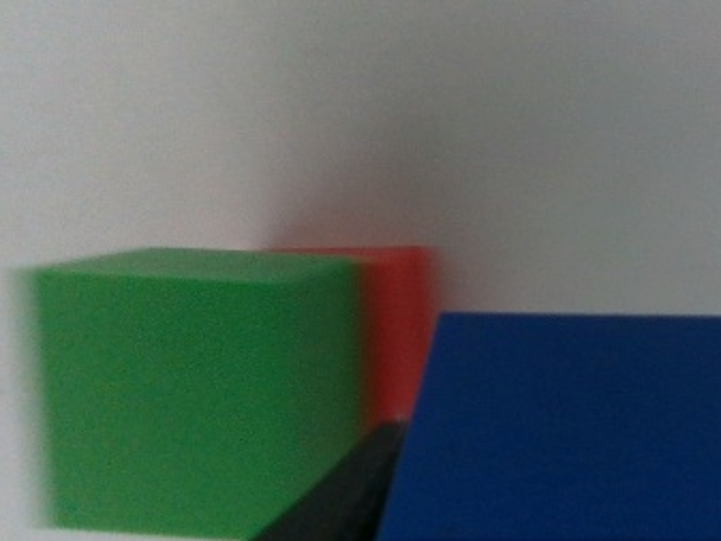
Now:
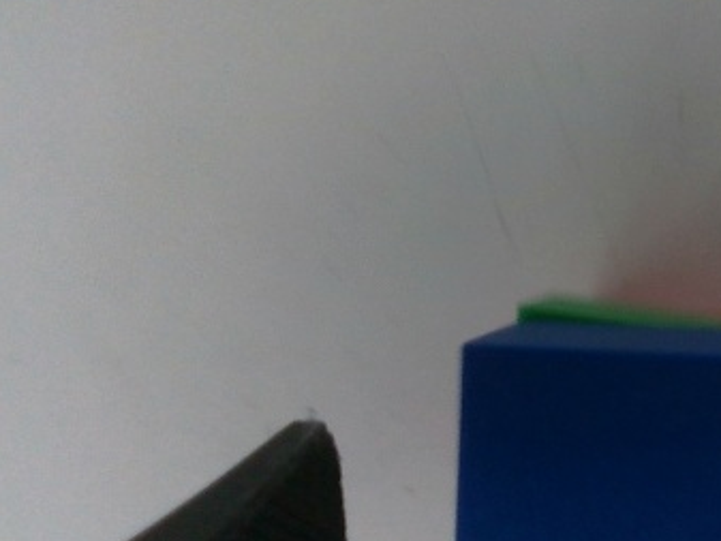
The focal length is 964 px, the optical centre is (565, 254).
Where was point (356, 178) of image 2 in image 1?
[31, 110]
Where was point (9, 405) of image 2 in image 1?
out of view
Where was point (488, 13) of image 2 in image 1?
out of view
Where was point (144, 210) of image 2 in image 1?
out of view
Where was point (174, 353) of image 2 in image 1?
out of view
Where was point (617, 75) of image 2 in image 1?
out of view
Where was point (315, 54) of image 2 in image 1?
out of view
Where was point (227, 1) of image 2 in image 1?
out of view
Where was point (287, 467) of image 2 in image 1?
on the gripper
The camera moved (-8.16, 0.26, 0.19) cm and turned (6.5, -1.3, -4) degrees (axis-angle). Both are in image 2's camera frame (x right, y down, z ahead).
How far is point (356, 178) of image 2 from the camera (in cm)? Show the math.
Match in image 1: (31, 110)
Lens distortion: small
Without the rotation = (31, 110) rotated by (-6.5, 1.3, 4) degrees = (73, 186)
Parallax in x = 73 - 356 = -283 px
Pixels from centre = 73 - 565 = -492 px
Depth = (focal length × move right - pixels from centre × move ahead) / parallax = (964 × (-8.16) - (-492) × 0.19) / (-283) = (-7866.24 - (-93.48)) / (-283) = -7772.76 / (-283) = 27.5 cm
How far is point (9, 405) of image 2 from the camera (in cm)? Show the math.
Match in image 1: out of view, so can't triangulate
Estimated depth ≈ 28.1 cm
